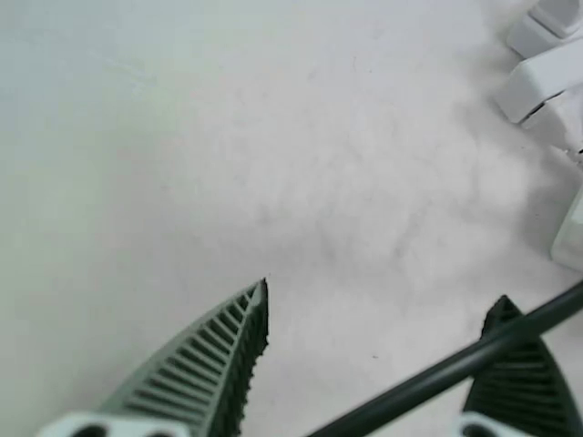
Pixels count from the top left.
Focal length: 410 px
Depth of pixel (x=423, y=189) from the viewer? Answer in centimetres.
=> approx. 20.4 centimetres
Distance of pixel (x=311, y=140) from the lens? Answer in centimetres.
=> approx. 21.8 centimetres
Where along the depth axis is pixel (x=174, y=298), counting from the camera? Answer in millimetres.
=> approx. 196 millimetres
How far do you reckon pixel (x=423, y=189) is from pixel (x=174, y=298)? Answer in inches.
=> approx. 5.2 inches
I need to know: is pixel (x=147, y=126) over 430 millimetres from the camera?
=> no
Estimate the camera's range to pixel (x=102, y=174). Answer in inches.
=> approx. 8.7 inches
